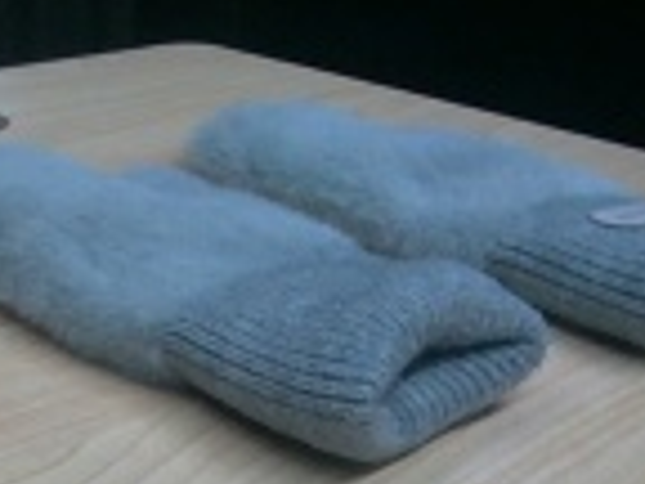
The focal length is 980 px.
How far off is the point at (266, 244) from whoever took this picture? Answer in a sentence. The depth is 29.0 cm.
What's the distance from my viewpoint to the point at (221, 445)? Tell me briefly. About 23.7 cm.
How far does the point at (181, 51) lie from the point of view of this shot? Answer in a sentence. It's about 67.4 cm away.
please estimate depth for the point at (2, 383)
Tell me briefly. Around 24.9 cm.
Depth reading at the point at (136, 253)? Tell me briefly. About 28.0 cm from the camera.
